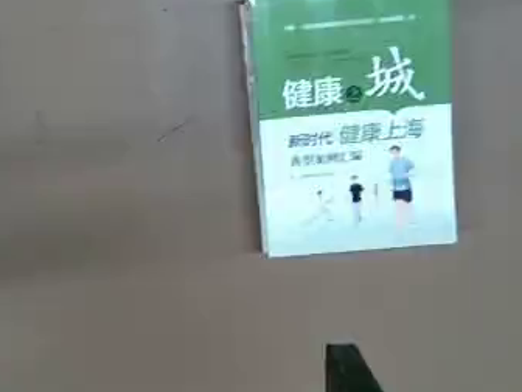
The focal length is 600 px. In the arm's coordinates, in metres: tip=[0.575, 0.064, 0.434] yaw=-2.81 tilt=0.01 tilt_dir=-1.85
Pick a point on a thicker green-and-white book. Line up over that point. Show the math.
Thicker green-and-white book: pixel (351, 114)
Where the gripper would land: (178, 146)
Gap right in the picture ≈ 0.155 m
Gap up in the picture ≈ 0.032 m
Picture right, in the arm's axes = (cos(yaw), sin(yaw)) = (cos(-2.81), sin(-2.81)) = (-0.946, -0.326)
Picture up, in the arm's axes = (-sin(yaw), cos(yaw)) = (0.326, -0.946)
Move = gap right * picture right + gap up * picture up = 0.155 * (-0.946, -0.326) + 0.032 * (0.326, -0.946) = (-0.136, -0.081) m
Goal = tip + move = (0.575, 0.064) + (-0.136, -0.081) = (0.439, -0.017) m
Distance to move = sqrt((-0.136)^2 + (-0.081)^2) = 0.158 m
Lined up already (within 0.02 m)? 0.158 >= 0.02, so no
